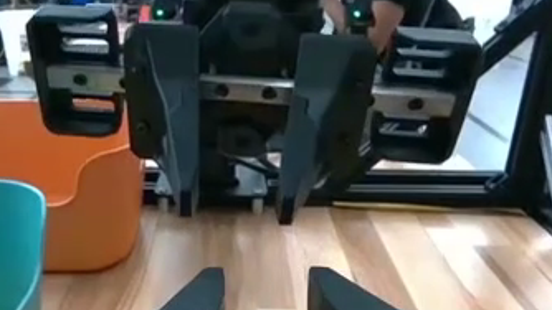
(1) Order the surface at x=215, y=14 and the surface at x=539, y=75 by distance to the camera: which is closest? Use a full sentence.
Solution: The surface at x=215, y=14 and the surface at x=539, y=75 differ in depth, and the closer of them is the surface at x=215, y=14.
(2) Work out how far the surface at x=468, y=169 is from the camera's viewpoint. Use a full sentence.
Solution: From the viewpoint of this photo, the surface at x=468, y=169 is 72.2 cm away.
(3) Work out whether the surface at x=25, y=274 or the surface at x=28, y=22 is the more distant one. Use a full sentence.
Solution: Of the surface at x=25, y=274 and the surface at x=28, y=22, the one sitting further away is the surface at x=25, y=274.
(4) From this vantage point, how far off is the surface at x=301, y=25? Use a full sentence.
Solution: The surface at x=301, y=25 lies at roughly 23.4 cm from the camera.
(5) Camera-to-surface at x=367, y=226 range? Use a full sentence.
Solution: Looking through the camera, the surface at x=367, y=226 is about 59.2 cm away.
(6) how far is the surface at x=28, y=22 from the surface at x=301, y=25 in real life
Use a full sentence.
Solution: Going straight from the surface at x=301, y=25 to the surface at x=28, y=22 covers 11.3 cm.
